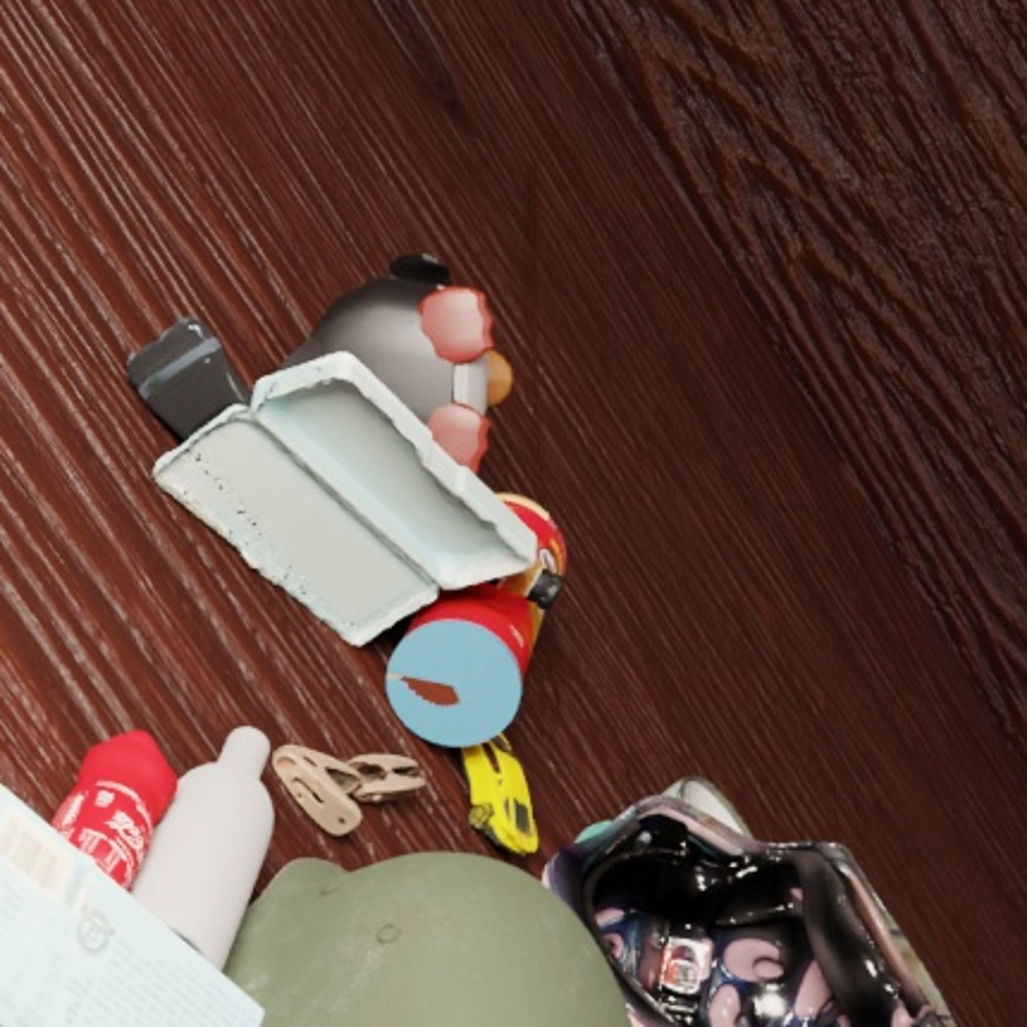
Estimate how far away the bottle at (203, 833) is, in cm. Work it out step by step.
Opposite edges: (258, 728), (173, 932)
Real span across the view ~ 9.9 cm
Apparent span = sqrt((258 - 173)**2 + (932 - 728)**2) = 221 px
Focal length ~ 2190 px
Distance from the camera = focal length * real span / apparent span = 2190 * 9.9 / 221 = 98.1 cm
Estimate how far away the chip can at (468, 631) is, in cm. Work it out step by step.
Opposite edges: (556, 521), (417, 738)
Real span across the view ~ 16.3 cm
Apparent span = sqrt((556 - 417)**2 + (738 - 521)**2) = 258 px
Distance from the camera = focal length * real span / apparent span = 2190 * 16.3 / 258 = 138.4 cm
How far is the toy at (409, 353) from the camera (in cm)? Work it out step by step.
Opposite edges: (339, 297), (509, 396)
Real span across the view ~ 13.0 cm
Apparent span = sqrt((509 - 339)**2 + (396 - 297)**2) = 197 px
Distance from the camera = focal length * real span / apparent span = 2190 * 13.0 / 197 = 144.5 cm
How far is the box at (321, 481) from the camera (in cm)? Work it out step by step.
Opposite edges: (260, 379), (474, 588)
Real span across the view ~ 16.5 cm
Apparent span = sqrt((474 - 260)**2 + (588 - 379)**2) = 299 px
Distance from the camera = focal length * real span / apparent span = 2190 * 16.5 / 299 = 120.9 cm
